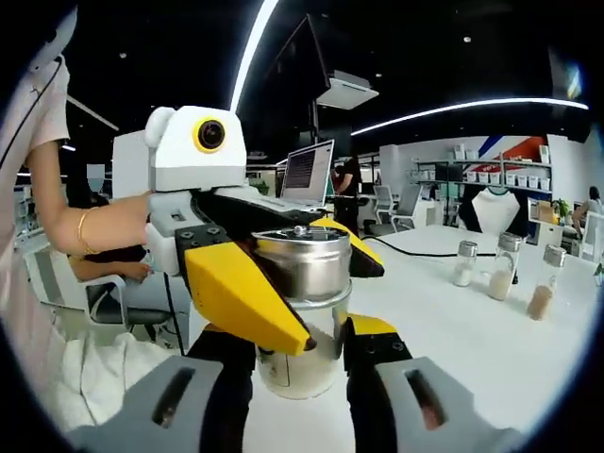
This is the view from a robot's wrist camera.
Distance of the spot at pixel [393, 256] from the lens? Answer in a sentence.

The spot at pixel [393, 256] sits about 51.2 cm away.

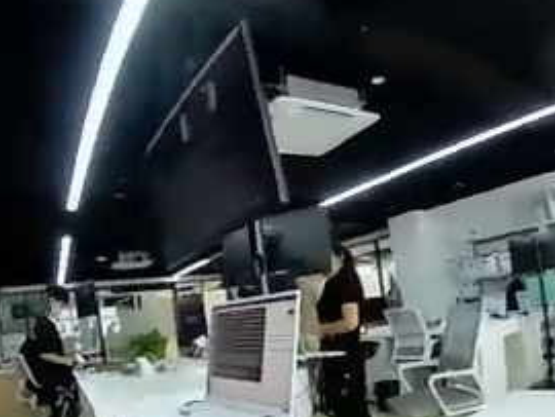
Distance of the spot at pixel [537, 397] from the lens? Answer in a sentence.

The spot at pixel [537, 397] sits about 92.9 cm away.

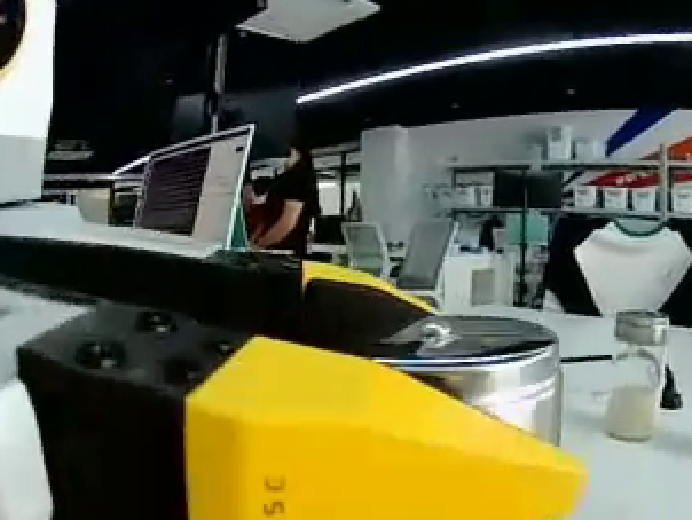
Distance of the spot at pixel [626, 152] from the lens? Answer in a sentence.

The spot at pixel [626, 152] sits about 458.1 cm away.

